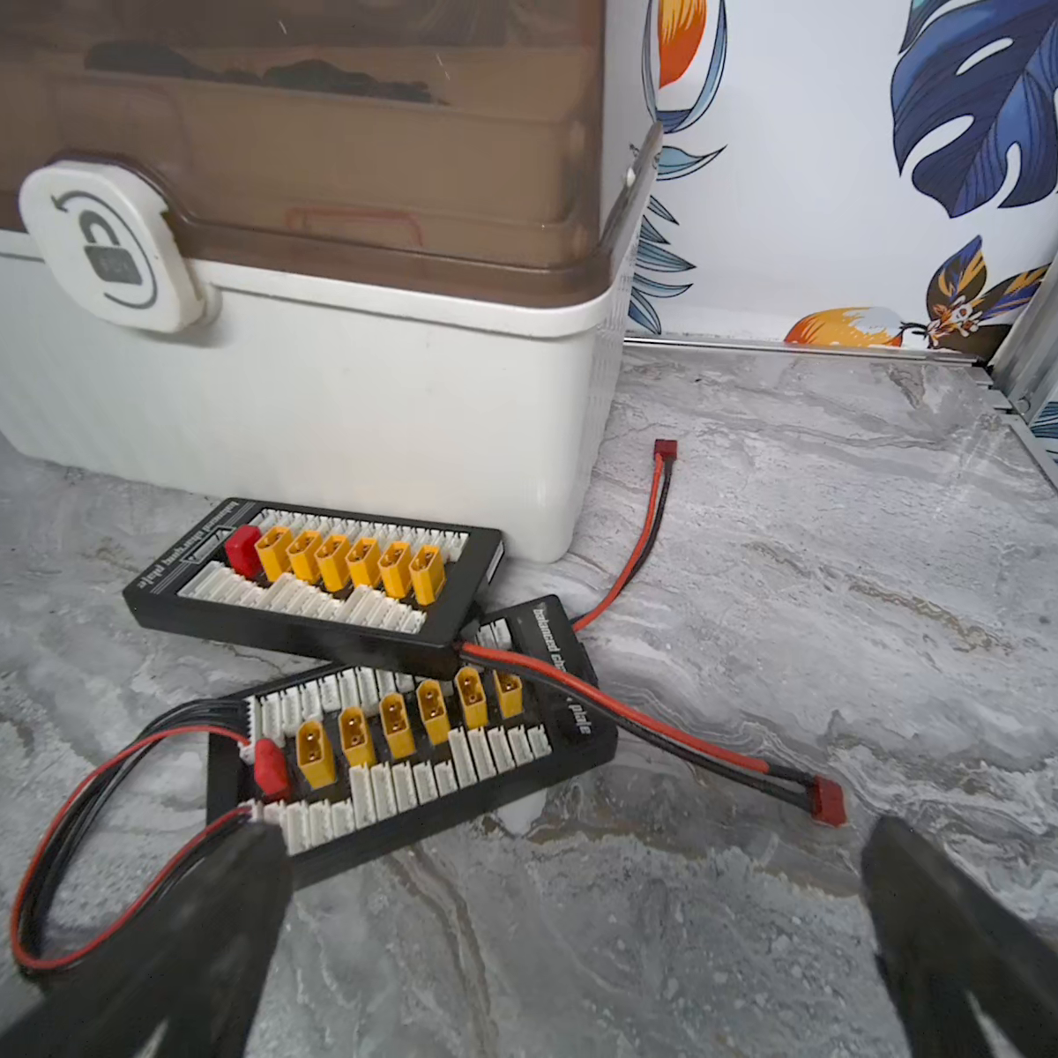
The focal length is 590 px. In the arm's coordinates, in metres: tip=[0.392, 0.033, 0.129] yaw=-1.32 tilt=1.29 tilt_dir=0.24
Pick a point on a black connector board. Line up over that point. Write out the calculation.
Black connector board: at (555, 721)
Going straight down, the gripper lands at: (560, 1015)
Offset right in the picture ≈ -0.006 m
Offset up in the picture ≈ 0.078 m
Picture right, in the arm's axes = (cos(yaw), sin(yaw)) = (cos(-1.32), sin(-1.32)) = (0.248, -0.969)
Picture up, in the arm's axes = (-sin(yaw), cos(yaw)) = (0.969, 0.248)
Move = offset right × picture right + offset up × picture up = -0.006 × (0.248, -0.969) + 0.078 × (0.969, 0.248) = (0.074, 0.025) m
Target = tip + move = (0.392, 0.033) + (0.074, 0.025) = (0.466, 0.058) m
Length of the move = √(0.074² + 0.025²) = 0.078 m
Lined up before moving (within 0.02 m)? 0.078 ≥ 0.02, so no
